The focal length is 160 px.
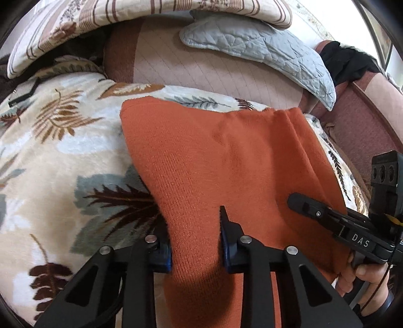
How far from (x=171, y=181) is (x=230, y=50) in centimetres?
36.8

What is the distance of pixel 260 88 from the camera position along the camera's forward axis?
0.437 metres

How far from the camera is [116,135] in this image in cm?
19.8

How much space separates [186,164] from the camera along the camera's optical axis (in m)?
0.115

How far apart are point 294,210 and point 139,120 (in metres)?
0.179

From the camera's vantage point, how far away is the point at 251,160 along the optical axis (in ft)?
0.508

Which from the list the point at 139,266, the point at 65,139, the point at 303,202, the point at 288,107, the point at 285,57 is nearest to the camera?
the point at 139,266

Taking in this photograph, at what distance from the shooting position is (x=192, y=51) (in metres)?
0.319

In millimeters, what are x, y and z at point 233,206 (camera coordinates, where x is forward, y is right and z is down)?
(126, 29, 31)

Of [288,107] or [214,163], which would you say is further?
[288,107]

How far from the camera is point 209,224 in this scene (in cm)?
9.3

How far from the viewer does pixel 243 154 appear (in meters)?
0.155

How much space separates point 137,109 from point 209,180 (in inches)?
4.18

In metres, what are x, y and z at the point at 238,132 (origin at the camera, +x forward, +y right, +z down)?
(0.172, 0.047, -0.043)

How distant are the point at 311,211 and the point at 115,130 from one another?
0.267 meters

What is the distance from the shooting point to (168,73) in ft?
1.152

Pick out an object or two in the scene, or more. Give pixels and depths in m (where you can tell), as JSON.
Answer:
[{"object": "pink quilted sheet", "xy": [202, 73], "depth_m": 0.370}, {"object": "black garment", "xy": [348, 60]}, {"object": "leaf-patterned fleece blanket", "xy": [50, 156]}, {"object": "striped floral pillow", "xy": [126, 25]}, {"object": "grey quilted pillow", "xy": [252, 48], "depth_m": 0.281}, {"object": "orange knit garment", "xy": [227, 156], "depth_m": 0.147}]

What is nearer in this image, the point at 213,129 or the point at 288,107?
the point at 213,129
